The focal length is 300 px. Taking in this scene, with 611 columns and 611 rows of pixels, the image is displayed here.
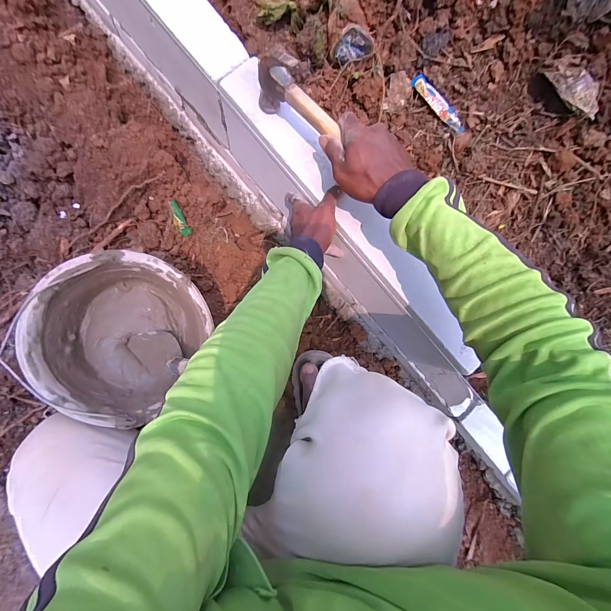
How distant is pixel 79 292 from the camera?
46.7cm

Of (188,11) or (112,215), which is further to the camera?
(112,215)

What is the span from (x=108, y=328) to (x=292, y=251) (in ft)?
1.19

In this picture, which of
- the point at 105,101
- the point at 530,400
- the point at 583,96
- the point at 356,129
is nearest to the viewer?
the point at 530,400

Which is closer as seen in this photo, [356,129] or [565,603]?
[565,603]

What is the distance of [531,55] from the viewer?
21.51 inches

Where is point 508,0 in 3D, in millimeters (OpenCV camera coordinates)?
(350, -526, 518)

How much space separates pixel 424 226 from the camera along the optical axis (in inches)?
12.77

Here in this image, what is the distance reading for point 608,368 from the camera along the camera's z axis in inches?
9.77

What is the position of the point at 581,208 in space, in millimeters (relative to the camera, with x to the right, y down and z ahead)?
(504, -177, 548)

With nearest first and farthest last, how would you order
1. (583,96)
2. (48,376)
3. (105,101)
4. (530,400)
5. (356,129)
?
(530,400) < (356,129) < (48,376) < (583,96) < (105,101)

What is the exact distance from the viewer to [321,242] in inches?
16.89

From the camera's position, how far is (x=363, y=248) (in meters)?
0.47

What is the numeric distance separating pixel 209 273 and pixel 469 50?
652mm

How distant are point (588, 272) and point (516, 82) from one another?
37.9 centimetres

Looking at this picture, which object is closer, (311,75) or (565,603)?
(565,603)

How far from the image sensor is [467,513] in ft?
2.40

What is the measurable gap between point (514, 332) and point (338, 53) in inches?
22.18

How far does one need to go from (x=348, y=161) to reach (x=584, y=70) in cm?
51.0

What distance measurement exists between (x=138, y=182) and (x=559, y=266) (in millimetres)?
818

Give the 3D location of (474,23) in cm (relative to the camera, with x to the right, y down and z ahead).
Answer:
(31.4, -52.4, 55.8)

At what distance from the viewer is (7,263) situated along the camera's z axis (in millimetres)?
621

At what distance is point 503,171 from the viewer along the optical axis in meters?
0.57
